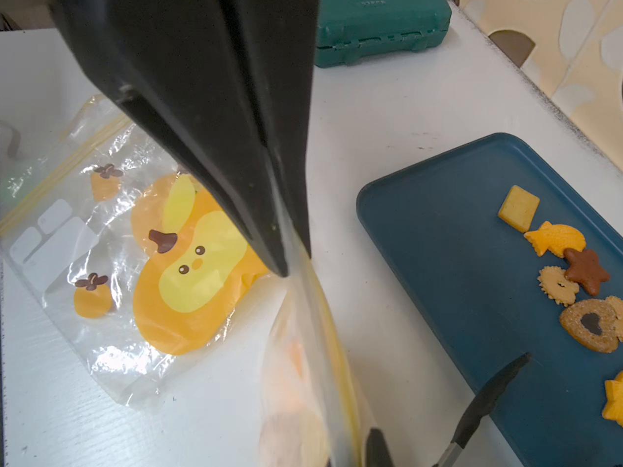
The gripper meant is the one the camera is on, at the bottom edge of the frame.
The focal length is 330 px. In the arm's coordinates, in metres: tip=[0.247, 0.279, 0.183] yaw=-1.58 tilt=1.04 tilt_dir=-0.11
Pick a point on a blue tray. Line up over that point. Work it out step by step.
Blue tray: pixel (466, 265)
Spot straight below the gripper: (355, 453)
Offset right in the picture ≈ 0.145 m
Offset up in the picture ≈ 0.176 m
Picture right, in the arm's axes = (cos(yaw), sin(yaw)) = (cos(-1.58), sin(-1.58)) = (-0.009, -1.000)
Picture up, in the arm's axes = (-sin(yaw), cos(yaw)) = (1.000, -0.009)
Move = offset right × picture right + offset up × picture up = 0.145 × (-0.009, -1.000) + 0.176 × (1.000, -0.009) = (0.175, -0.147) m
Target = tip + move = (0.247, 0.279) + (0.175, -0.147) = (0.422, 0.132) m
Length of the move = √(0.175² + (-0.147)²) = 0.229 m
Lined up already (within 0.02 m)? 0.229 ≥ 0.02, so no
